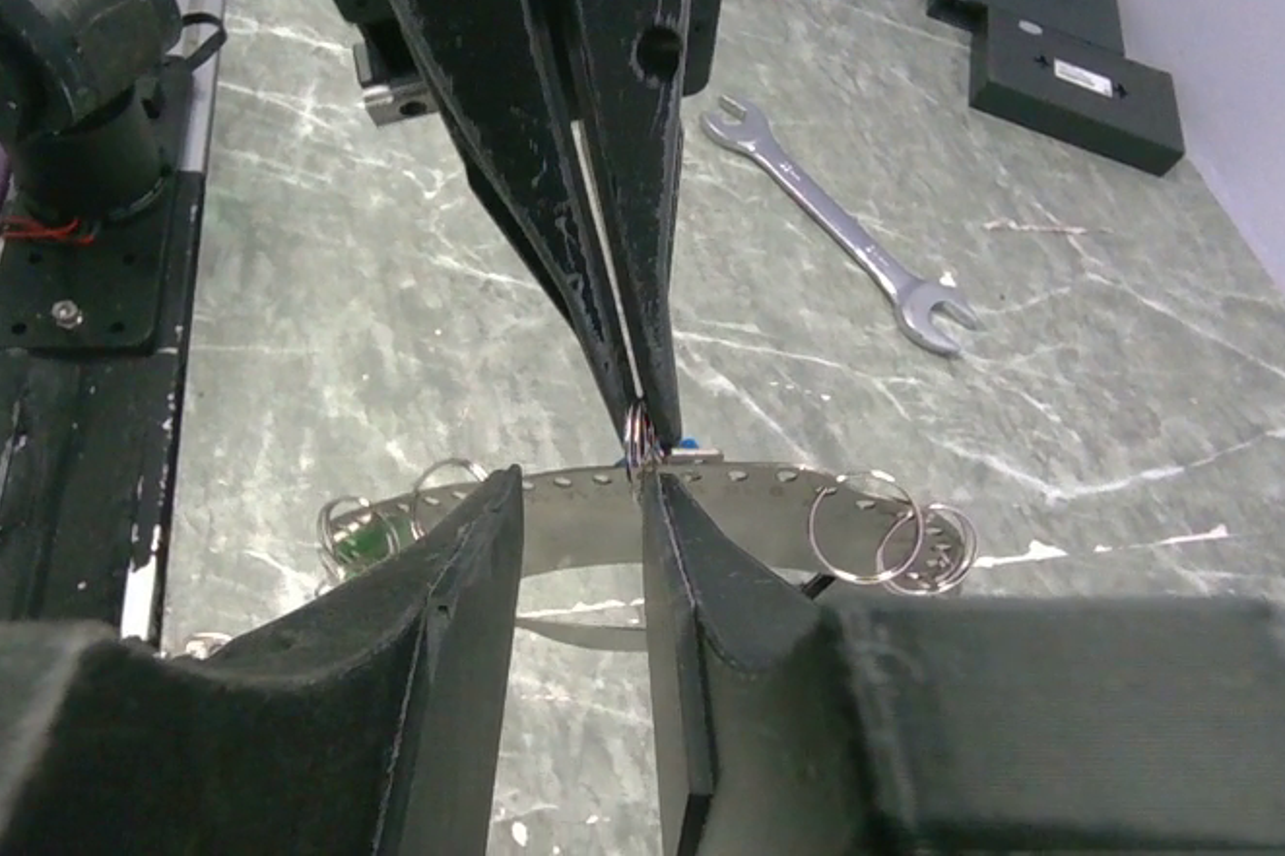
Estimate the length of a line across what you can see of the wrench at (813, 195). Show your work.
Physical span ~ 19.9 cm
Edges: (721, 103), (931, 313)
Span in the image = sqrt((931 - 721)**2 + (313 - 103)**2) = 297 px
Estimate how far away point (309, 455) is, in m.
0.39
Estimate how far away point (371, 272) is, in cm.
44.4
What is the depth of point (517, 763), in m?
0.34
